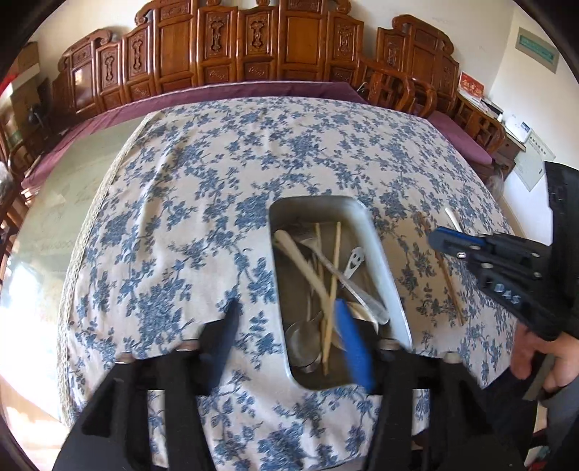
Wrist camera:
[request] Figure out whether pixel (384, 93) or pixel (185, 292) is nearer the camera.
[reply] Should be pixel (185, 292).
[request] Figure out whether pixel (218, 296) or pixel (369, 159) is nearer the camera.
[reply] Should be pixel (218, 296).
[request] Figure out whether pixel (303, 204) or pixel (266, 346) is nearer the camera.
[reply] Should be pixel (266, 346).
[request] If you stretched a string from pixel (369, 159) straight to pixel (384, 93), how long would it be?
[reply] About 698 millimeters, straight-line.
